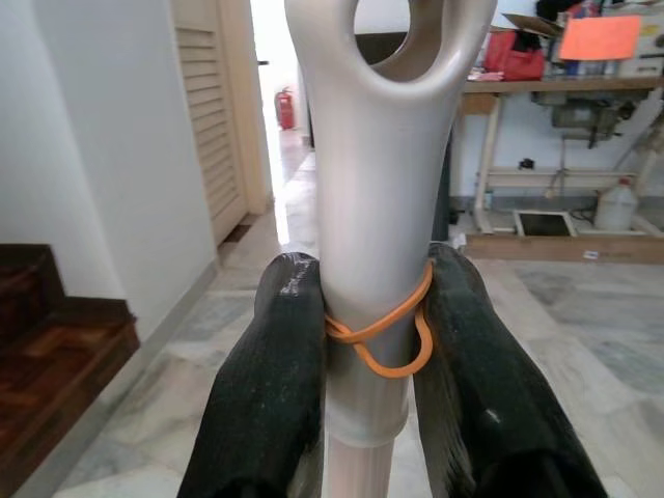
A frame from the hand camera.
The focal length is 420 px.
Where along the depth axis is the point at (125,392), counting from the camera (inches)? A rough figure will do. Maybe 43 inches.
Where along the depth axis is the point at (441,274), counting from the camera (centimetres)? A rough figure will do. Around 8 centimetres.
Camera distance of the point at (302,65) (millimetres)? Its depth is about 65 millimetres.
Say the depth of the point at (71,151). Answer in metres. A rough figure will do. 0.95 metres.
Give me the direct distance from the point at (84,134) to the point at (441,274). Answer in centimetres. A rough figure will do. That's roughly 114 centimetres.
